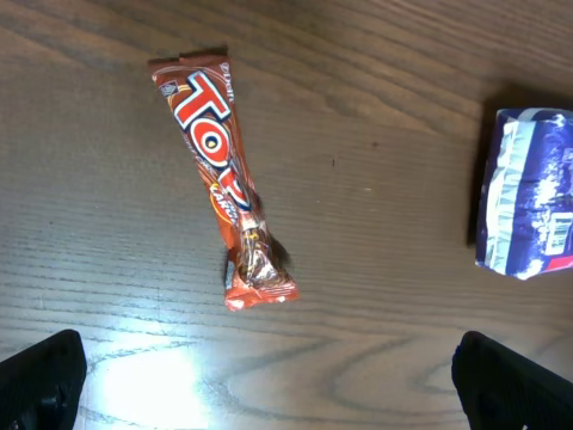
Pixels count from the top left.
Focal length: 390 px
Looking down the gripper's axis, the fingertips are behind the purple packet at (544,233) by 19.9 cm.
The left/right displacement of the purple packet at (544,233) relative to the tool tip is 22.0 cm to the right.
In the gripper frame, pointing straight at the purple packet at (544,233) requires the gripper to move down.
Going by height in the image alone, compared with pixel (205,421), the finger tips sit higher.
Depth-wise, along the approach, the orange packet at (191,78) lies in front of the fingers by 17.6 cm.
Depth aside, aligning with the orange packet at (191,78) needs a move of 4.6 cm to the left and 4.4 cm up.
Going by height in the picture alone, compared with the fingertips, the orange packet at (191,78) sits higher.
